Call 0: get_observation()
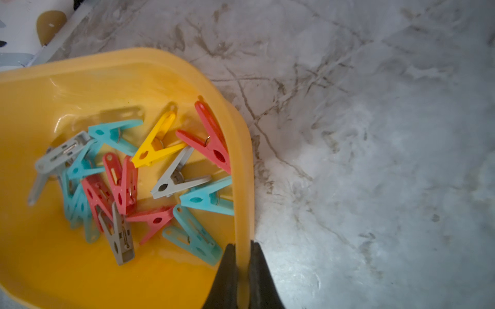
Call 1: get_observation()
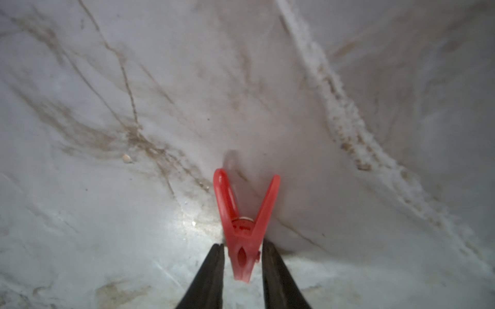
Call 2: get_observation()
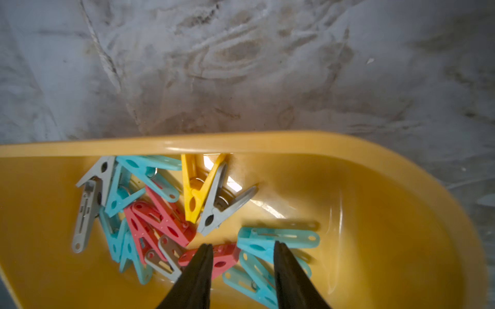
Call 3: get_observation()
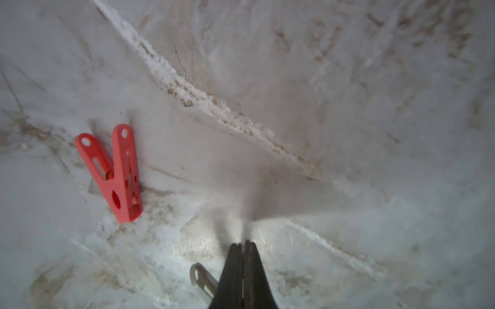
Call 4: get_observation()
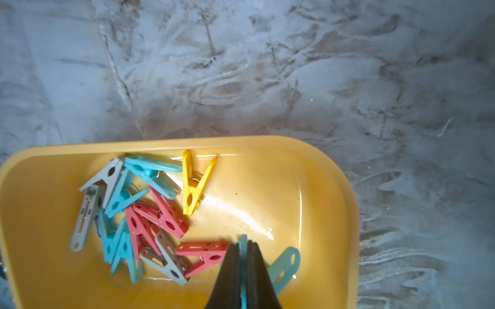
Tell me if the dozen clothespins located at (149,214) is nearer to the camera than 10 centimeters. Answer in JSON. {"answer": false}
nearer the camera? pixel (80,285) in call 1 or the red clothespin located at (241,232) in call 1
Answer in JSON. {"answer": "red clothespin located at (241,232) in call 1"}
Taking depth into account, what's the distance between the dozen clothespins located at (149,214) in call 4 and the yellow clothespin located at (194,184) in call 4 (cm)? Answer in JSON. {"answer_cm": 5.3}
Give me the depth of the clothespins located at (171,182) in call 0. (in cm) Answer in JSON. {"answer_cm": 14.0}
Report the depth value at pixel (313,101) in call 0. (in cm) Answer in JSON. {"answer_cm": 11.7}
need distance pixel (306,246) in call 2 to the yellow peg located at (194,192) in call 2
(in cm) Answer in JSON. {"answer_cm": 8.4}
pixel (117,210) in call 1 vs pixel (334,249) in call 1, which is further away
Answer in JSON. {"answer": "pixel (117,210) in call 1"}
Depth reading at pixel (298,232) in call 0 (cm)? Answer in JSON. {"answer_cm": 13.4}
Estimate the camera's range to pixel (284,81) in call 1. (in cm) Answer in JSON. {"answer_cm": 7.3}
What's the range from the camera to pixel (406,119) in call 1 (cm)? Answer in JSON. {"answer_cm": 6.7}
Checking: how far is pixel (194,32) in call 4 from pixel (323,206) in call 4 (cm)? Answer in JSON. {"answer_cm": 17.6}
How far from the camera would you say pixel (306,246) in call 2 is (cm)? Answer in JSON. {"answer_cm": 11.6}
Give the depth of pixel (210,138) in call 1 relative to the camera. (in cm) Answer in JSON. {"answer_cm": 8.6}
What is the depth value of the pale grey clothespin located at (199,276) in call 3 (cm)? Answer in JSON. {"answer_cm": 12.1}
